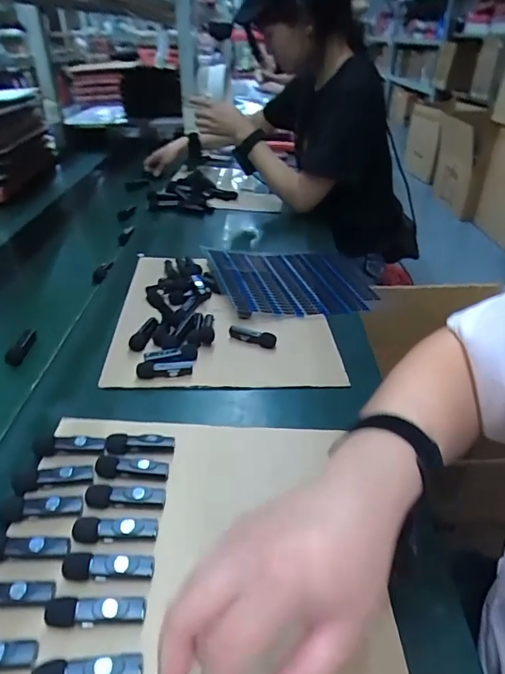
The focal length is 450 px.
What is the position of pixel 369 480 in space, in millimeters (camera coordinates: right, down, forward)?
(75, 92, 284)

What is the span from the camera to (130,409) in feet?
1.56

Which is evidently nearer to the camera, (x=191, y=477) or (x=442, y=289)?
(x=191, y=477)

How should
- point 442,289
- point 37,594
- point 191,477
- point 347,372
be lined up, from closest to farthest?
point 37,594 < point 191,477 < point 347,372 < point 442,289

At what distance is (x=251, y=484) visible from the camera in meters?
0.40

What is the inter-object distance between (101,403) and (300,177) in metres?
0.62

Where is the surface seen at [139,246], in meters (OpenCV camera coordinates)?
(-0.206, -0.164, 0.811)

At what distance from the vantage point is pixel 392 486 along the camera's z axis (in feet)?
0.91

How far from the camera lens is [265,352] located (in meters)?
0.58

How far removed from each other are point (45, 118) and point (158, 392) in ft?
4.79

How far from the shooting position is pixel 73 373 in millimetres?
536

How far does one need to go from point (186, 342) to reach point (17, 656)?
345mm

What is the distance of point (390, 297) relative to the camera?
0.87 meters

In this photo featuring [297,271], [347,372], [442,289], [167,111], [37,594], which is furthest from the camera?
[167,111]

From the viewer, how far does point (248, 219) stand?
3.373ft

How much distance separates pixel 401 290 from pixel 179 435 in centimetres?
60.4

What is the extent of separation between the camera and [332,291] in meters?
0.72

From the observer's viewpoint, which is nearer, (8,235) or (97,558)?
(97,558)

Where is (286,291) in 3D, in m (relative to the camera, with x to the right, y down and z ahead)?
(0.055, -0.072, 0.707)

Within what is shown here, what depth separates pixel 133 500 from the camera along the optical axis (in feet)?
1.23

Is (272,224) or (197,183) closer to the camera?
(272,224)

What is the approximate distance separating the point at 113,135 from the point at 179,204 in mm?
877

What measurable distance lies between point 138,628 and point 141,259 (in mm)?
607
